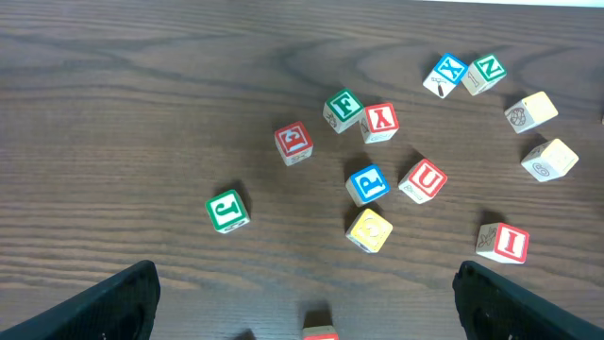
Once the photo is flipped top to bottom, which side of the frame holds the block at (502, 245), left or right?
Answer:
right
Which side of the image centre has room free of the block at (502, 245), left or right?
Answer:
left
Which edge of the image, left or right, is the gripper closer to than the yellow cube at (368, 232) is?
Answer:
left
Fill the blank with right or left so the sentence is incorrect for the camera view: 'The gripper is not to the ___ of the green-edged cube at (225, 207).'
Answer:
right
